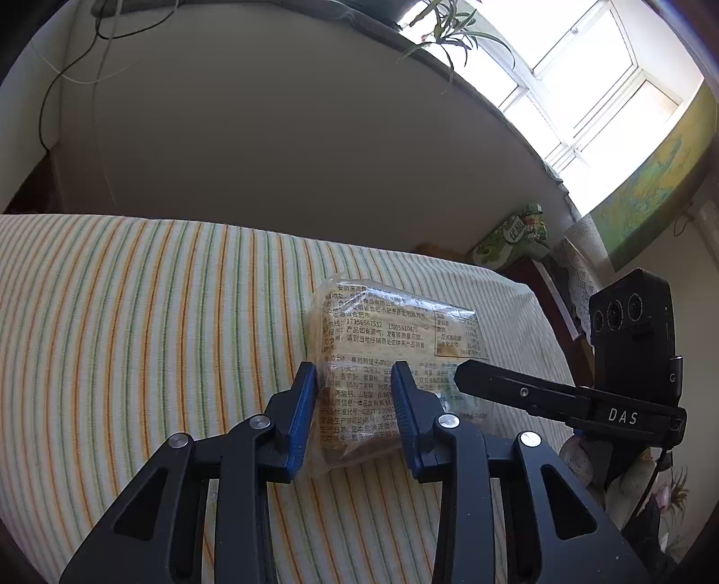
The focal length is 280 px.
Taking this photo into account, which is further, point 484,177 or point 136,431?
point 484,177

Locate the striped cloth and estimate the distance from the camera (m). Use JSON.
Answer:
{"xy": [135, 315], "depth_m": 0.107}

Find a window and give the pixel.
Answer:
(585,90)

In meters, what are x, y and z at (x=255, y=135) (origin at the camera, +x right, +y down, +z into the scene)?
(-0.163, -0.271, 0.380)

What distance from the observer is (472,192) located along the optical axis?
63.7 centimetres

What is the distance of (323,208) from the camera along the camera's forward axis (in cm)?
56.5

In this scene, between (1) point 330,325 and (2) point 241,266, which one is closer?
(1) point 330,325

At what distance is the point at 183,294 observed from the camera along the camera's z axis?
128 millimetres

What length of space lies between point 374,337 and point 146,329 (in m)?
0.114

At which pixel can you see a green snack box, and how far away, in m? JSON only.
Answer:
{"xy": [512, 238], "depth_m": 0.754}

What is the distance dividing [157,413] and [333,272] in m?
0.141

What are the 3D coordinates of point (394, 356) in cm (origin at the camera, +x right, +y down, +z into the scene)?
(1.9, 2.7, 12.8)

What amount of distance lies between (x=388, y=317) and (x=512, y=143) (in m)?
0.650

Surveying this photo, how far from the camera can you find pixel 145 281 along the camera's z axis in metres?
0.118

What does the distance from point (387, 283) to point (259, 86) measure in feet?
1.208

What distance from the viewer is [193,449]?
6.2 centimetres

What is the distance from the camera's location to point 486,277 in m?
0.301

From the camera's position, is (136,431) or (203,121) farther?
(203,121)

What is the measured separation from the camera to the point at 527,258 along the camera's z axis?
29.42 inches

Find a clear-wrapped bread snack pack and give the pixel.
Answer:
(386, 359)

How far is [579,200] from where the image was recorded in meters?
1.503
